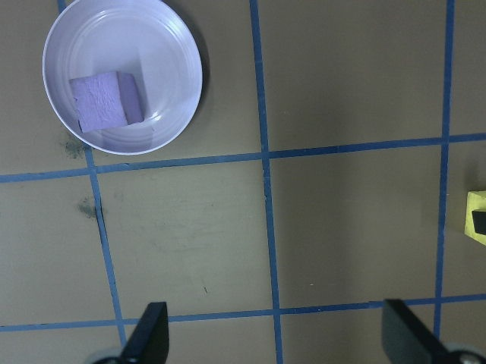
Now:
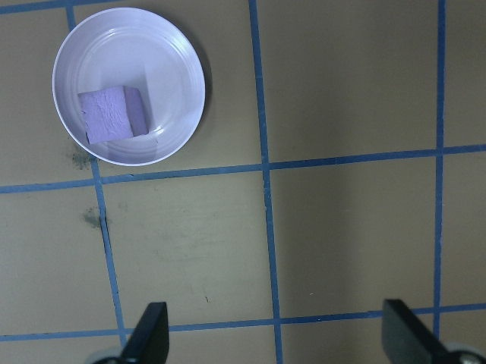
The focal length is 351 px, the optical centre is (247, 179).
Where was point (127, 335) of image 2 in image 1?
[126, 326]
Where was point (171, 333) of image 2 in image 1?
[171, 324]
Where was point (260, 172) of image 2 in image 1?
[260, 161]
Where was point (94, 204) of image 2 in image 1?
[89, 194]
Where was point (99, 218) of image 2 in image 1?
[95, 208]
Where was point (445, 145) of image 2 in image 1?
[451, 133]
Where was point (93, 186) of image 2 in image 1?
[88, 176]
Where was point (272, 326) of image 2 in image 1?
[271, 316]
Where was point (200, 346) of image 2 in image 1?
[199, 336]
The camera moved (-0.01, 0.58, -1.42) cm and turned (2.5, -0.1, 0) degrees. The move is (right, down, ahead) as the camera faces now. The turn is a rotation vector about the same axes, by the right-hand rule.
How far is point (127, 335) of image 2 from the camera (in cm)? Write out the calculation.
Same point in image 1: (126, 326)
Lens distortion: small
With the camera's turn undone = (126, 326) rotated by (-2.5, 0.1, 0) degrees = (124, 344)
Parallax in y = 344 − 335 = 9 px, too small to triangulate
Estimated depth ≈ 53.9 cm
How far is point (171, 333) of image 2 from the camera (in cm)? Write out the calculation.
Same point in image 1: (171, 324)
Lens distortion: small
With the camera's turn undone = (171, 324) rotated by (-2.5, 0.1, 0) degrees = (170, 342)
Parallax in y = 342 − 333 = 9 px, too small to triangulate
Estimated depth ≈ 53.7 cm
